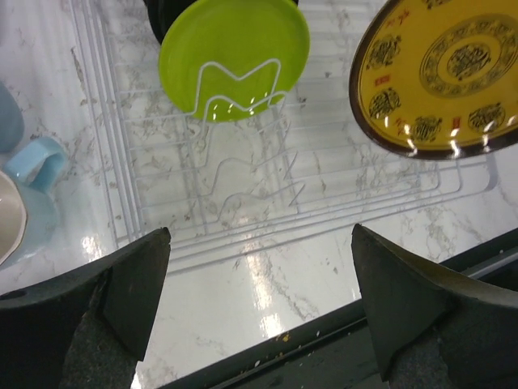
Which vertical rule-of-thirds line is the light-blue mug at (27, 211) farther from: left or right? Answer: right
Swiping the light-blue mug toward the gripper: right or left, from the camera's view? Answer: right
